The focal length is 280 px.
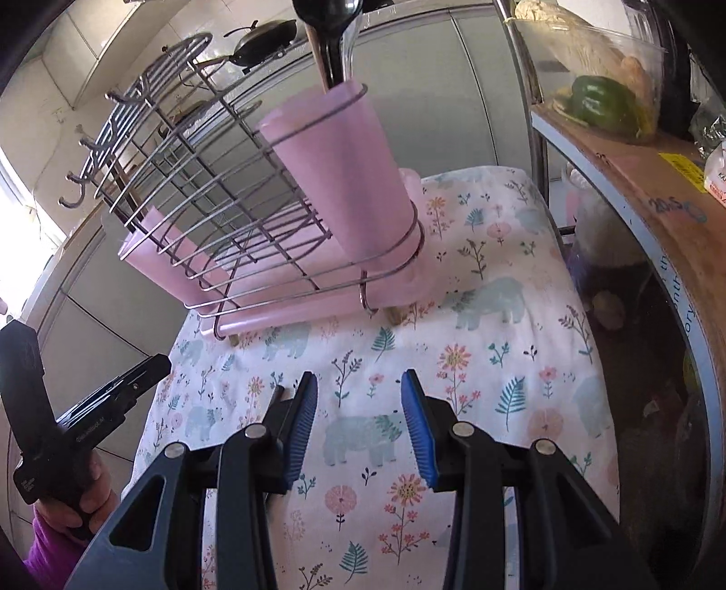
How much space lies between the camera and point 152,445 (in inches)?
9.60

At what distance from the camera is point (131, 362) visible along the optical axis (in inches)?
25.48

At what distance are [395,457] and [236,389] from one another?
0.561ft

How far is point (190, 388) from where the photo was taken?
27.8 cm

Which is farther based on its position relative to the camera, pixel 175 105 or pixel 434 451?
pixel 175 105

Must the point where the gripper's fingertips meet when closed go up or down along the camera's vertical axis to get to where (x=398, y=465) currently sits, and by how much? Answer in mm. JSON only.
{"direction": "down", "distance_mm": 59}

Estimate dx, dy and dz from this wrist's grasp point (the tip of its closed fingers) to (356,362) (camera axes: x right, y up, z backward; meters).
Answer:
(-0.005, -0.005, -0.083)

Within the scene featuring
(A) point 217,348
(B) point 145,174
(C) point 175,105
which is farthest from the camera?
(C) point 175,105

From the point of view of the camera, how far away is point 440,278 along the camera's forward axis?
222mm

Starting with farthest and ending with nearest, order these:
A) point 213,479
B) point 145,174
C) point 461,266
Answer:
point 145,174, point 461,266, point 213,479

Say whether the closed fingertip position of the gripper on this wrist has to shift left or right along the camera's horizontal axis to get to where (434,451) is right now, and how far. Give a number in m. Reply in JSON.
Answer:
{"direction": "right", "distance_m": 0.020}

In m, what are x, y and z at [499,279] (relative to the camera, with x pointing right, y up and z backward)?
(0.105, 0.022, -0.193)

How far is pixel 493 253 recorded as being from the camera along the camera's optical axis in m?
0.207

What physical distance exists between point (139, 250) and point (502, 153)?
1.059 m

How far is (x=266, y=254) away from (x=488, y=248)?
0.715 ft

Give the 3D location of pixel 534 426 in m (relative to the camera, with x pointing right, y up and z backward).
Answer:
(0.099, -0.067, -0.127)

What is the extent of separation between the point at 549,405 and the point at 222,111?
113.3cm

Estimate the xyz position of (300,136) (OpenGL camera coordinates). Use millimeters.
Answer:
(-29, 81, -111)

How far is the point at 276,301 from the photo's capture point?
23.7 cm

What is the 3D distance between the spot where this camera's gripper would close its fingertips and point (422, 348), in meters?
0.079

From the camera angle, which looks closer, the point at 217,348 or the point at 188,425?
the point at 188,425

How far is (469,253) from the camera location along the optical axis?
220 mm

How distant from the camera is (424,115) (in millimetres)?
735

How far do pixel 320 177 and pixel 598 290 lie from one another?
583mm

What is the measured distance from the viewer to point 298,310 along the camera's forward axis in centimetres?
22.9

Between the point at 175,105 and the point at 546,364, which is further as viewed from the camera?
the point at 175,105

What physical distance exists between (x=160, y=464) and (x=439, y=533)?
0.466ft
